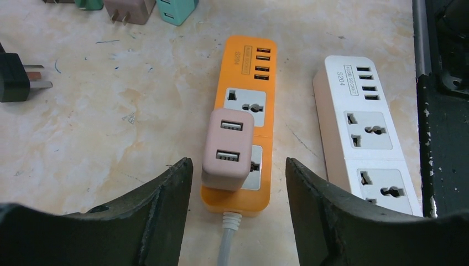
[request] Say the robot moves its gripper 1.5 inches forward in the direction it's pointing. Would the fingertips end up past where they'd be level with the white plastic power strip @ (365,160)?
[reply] yes
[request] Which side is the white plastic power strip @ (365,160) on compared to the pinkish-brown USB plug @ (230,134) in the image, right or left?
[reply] right
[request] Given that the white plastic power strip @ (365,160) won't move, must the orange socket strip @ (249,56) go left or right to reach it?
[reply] right
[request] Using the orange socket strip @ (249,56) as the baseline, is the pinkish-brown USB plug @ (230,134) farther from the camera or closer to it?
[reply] closer
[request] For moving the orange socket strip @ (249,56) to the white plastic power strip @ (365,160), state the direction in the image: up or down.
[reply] down
